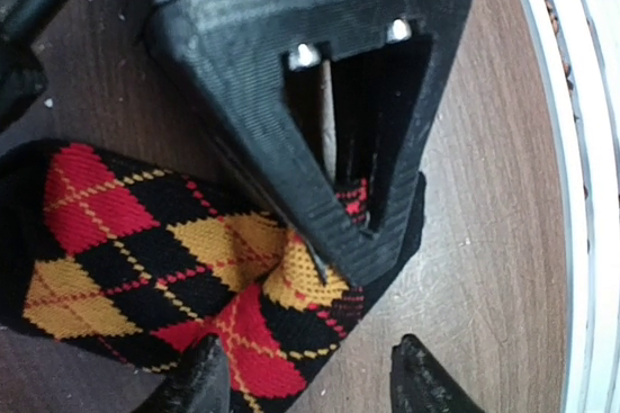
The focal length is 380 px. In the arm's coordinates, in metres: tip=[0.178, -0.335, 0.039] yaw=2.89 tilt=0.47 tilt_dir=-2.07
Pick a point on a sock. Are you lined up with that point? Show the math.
Sock: pixel (119, 258)
Where the gripper would land: (307, 346)
Offset right in the picture ~ -0.060 m
Offset up in the picture ~ 0.020 m
Picture right, in the arm's axes = (cos(yaw), sin(yaw)) = (cos(2.89), sin(2.89)) = (-0.969, 0.249)
Picture up, in the arm's axes = (-sin(yaw), cos(yaw)) = (-0.249, -0.969)
Move = offset right * picture right + offset up * picture up = -0.060 * (-0.969, 0.249) + 0.020 * (-0.249, -0.969) = (0.053, -0.034) m
Goal = tip + move = (0.178, -0.335) + (0.053, -0.034) = (0.231, -0.369) m
Length of the move = sqrt(0.053**2 + (-0.034)**2) = 0.063 m
Lined up (within 0.02 m)? 0.063 >= 0.02, so no
